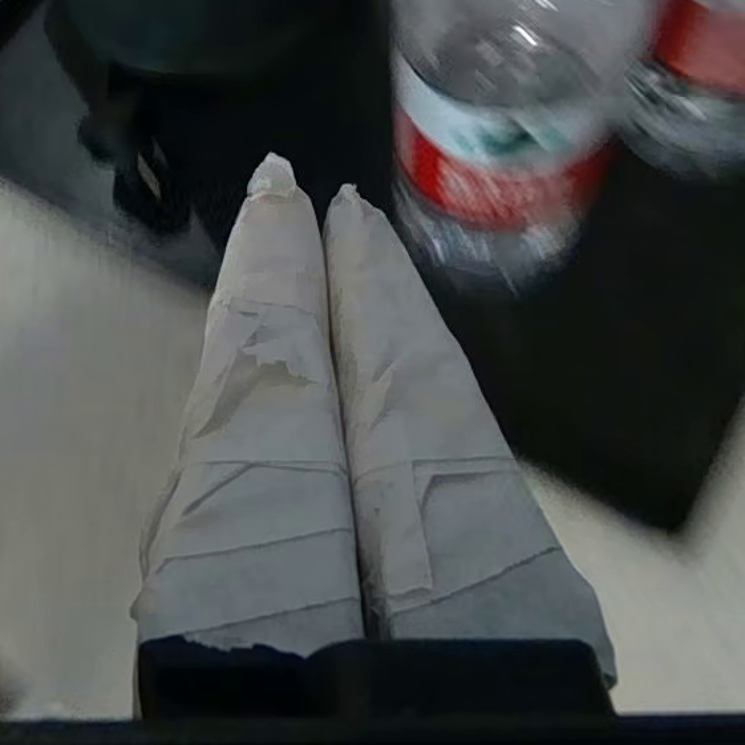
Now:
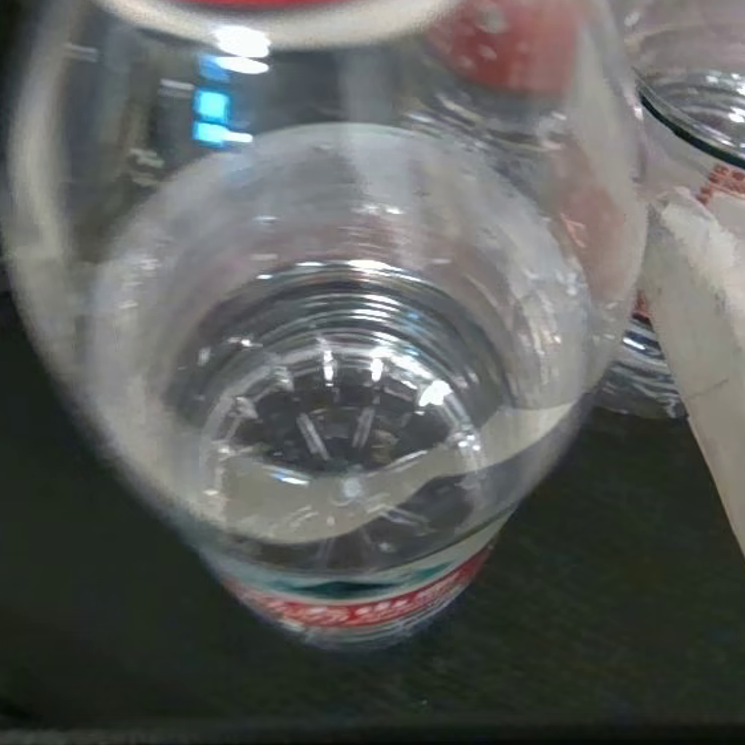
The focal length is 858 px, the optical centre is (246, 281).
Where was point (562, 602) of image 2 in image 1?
[602, 268]
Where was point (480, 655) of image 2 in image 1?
[546, 296]
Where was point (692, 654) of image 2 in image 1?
[682, 300]
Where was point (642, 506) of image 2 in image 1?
[660, 217]
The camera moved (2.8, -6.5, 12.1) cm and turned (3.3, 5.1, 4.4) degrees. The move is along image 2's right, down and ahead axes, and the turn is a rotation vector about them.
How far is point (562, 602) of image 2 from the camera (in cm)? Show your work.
Same point in image 1: (602, 268)
Lens distortion: small
With the camera's turn undone = (602, 268) rotated by (-3.3, -5.1, -4.4) degrees = (515, 294)
Parallax in y = 294 − 602 = -308 px
Pixels from centre = 294 − 281 = 13 px
Depth = (focal length × move down − pixels from centre × move ahead) ÷ parallax = (858 × (-6.5) − 13 × 12.1) ÷ (-308) = (-5577 − 157.3) ÷ (-308) = -5734.3 ÷ (-308) = 18.6 cm
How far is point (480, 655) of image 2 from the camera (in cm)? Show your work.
Same point in image 1: (546, 296)
Lens distortion: small
With the camera's turn undone = (546, 296) rotated by (-3.3, -5.1, -4.4) degrees = (465, 325)
Parallax in y = 325 − 655 = -330 px
Pixels from centre = 325 − 281 = 44 px
Depth = (focal length × move down − pixels from centre × move ahead) ÷ parallax = (858 × (-6.5) − 44 × 12.1) ÷ (-330) = (-5577 − 532.4) ÷ (-330) = -6109.4 ÷ (-330) = 18.5 cm
